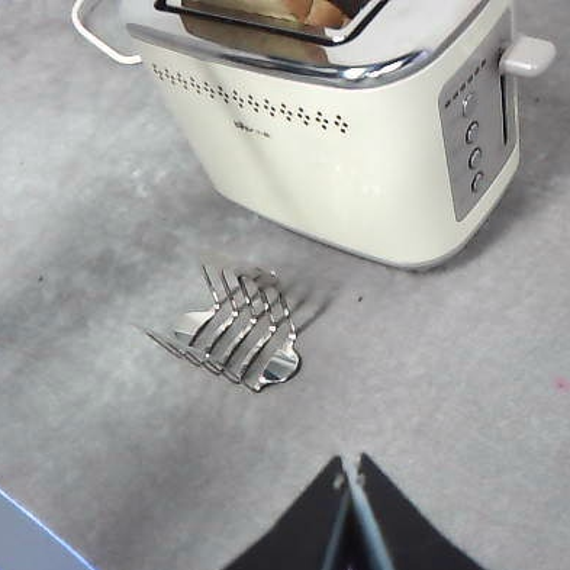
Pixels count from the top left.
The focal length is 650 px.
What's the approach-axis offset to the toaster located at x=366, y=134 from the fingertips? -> 0.279 meters
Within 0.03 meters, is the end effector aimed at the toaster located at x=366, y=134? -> no
